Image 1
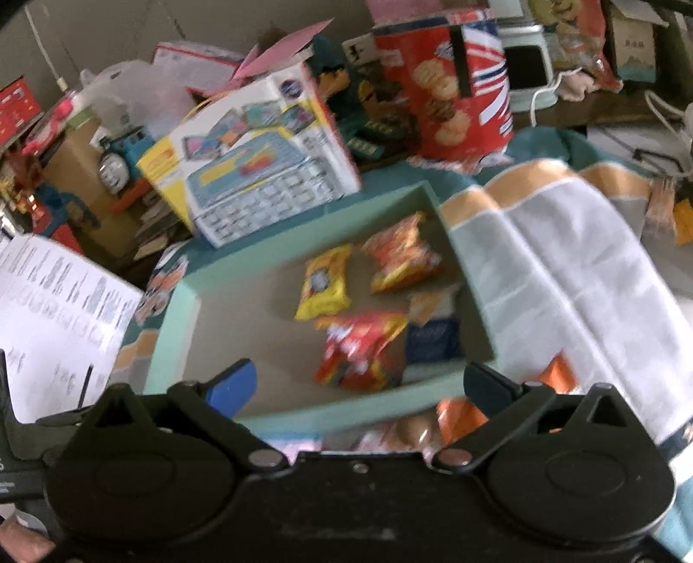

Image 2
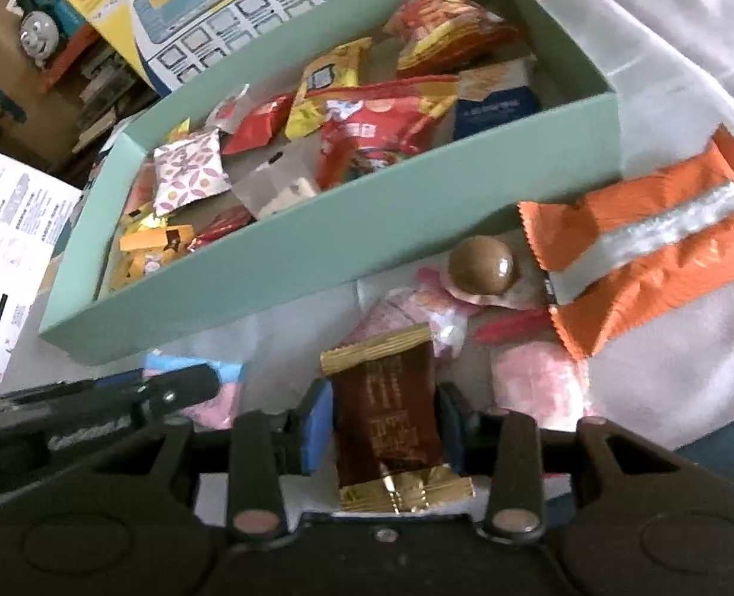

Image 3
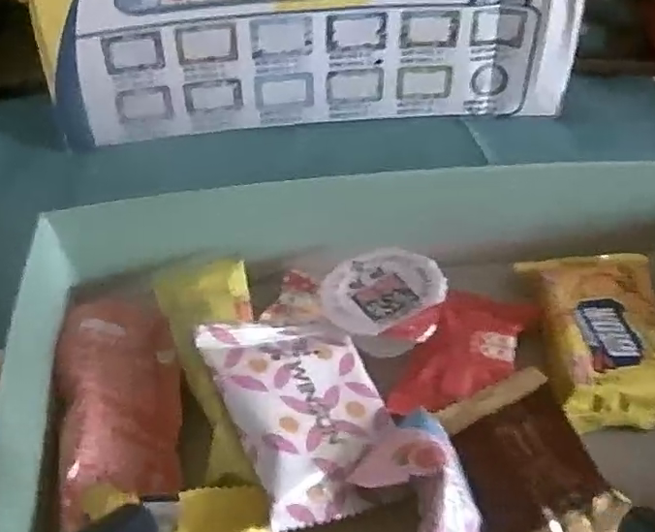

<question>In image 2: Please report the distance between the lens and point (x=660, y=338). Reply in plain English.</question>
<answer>Estimated at 13.7cm.</answer>
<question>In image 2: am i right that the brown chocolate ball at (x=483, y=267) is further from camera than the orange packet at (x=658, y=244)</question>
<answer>yes</answer>
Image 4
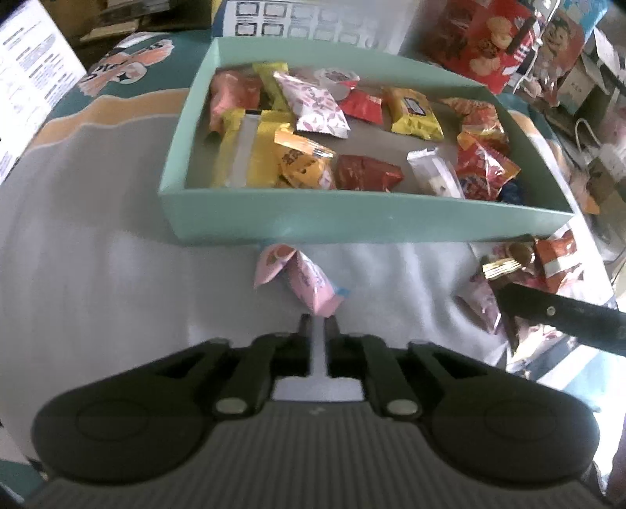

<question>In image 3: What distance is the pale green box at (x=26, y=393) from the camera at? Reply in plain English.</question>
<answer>Close to 24.8cm.</answer>
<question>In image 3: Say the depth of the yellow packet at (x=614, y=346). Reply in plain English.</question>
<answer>27.5cm, roughly.</answer>
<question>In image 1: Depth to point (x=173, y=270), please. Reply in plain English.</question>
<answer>I'd say 58.3cm.</answer>
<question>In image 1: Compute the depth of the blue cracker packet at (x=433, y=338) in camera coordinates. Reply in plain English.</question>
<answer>Its depth is about 27.4cm.</answer>
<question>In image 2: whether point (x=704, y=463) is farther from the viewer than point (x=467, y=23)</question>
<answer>no</answer>
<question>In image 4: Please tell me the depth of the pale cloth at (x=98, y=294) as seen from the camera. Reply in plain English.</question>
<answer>The pale cloth at (x=98, y=294) sits about 15.8cm away.</answer>
